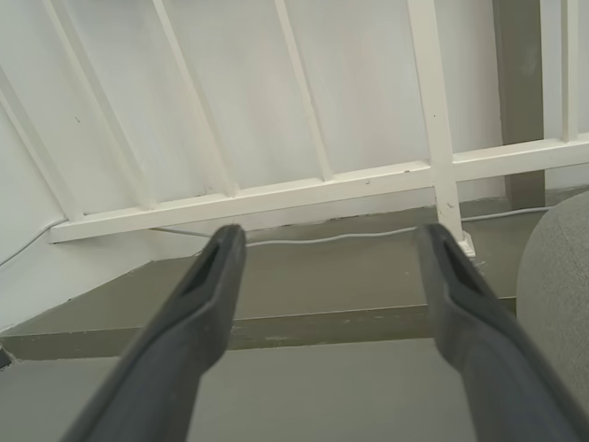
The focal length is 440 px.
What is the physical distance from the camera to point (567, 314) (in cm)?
33.2

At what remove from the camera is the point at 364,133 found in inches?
37.74

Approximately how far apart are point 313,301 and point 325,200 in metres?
0.183

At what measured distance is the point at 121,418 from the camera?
0.064 m

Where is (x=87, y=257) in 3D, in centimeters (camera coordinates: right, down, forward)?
(-48.2, 8.5, 104.0)

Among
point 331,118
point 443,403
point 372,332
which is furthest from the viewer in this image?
point 331,118

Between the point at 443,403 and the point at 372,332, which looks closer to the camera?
the point at 443,403

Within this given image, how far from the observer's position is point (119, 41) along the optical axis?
3.117 ft

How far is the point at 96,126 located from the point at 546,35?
0.919 metres

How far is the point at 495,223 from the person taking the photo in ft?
2.730

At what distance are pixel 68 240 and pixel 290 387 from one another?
59.1cm

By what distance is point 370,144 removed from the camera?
0.968 meters

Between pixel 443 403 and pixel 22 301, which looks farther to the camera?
pixel 22 301

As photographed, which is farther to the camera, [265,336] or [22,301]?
[22,301]

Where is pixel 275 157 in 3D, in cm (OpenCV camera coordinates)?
(-4.5, -15.1, 103.3)

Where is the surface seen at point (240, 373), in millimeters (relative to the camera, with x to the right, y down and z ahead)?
(-94, 269, 782)

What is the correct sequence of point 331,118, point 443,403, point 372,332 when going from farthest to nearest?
point 331,118, point 372,332, point 443,403

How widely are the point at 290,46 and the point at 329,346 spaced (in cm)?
50.9

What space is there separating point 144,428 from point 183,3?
3.250 ft

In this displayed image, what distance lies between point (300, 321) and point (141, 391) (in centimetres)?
71.6

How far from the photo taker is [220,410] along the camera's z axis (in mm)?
723

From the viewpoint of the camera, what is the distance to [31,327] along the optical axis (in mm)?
989

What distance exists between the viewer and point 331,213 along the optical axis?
3.464 feet
